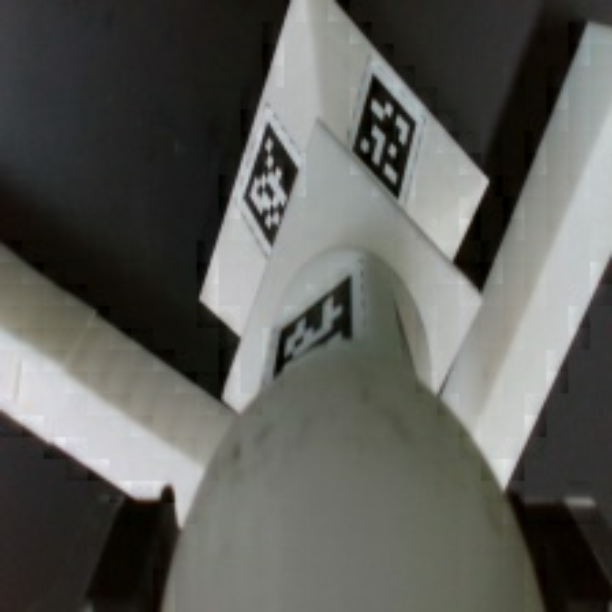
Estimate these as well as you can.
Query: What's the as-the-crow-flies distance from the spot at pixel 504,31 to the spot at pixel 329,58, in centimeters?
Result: 6.8 cm
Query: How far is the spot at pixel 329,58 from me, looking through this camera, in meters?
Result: 0.165 m
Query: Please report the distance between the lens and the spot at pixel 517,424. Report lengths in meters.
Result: 0.171 m
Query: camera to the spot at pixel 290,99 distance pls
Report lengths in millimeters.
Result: 169 mm
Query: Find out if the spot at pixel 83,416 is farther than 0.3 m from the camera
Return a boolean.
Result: false
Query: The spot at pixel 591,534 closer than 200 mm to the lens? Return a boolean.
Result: true
